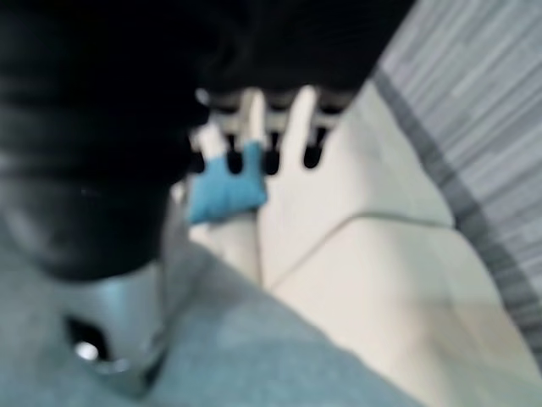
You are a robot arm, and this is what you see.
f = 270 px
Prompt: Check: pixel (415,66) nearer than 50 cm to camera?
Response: No

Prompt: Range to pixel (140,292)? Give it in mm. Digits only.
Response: 92

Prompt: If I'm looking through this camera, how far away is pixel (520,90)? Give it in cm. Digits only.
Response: 49.2

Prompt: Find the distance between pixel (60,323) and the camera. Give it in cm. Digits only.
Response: 11.0

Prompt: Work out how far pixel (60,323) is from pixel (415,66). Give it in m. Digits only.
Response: 0.895

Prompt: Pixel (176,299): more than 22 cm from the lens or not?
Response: No

